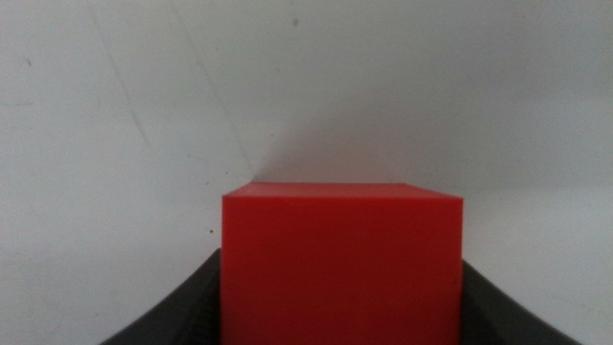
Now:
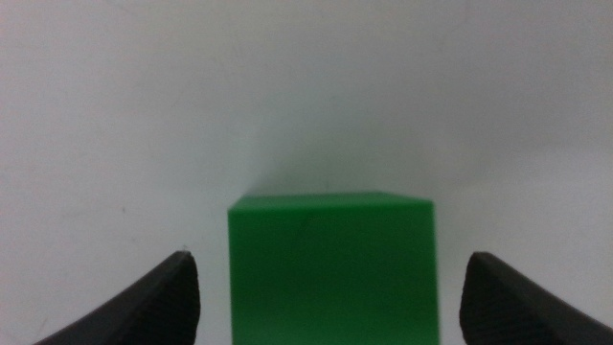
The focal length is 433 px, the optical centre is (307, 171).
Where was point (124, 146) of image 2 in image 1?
out of view
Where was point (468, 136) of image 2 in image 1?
out of view
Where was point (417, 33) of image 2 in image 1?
out of view
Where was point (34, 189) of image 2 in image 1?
out of view
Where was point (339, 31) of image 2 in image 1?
out of view
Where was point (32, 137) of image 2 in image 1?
out of view
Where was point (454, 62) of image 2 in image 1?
out of view
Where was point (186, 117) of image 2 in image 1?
out of view
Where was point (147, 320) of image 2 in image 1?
on the gripper
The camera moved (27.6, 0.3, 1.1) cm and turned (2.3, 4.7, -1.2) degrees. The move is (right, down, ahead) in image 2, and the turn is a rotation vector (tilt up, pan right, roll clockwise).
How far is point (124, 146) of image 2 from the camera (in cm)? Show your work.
In image 1: out of view, so can't triangulate
Depth by eye ≈ 14.9 cm
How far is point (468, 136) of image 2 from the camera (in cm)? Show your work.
In image 1: out of view, so can't triangulate
Depth by eye ≈ 16.2 cm
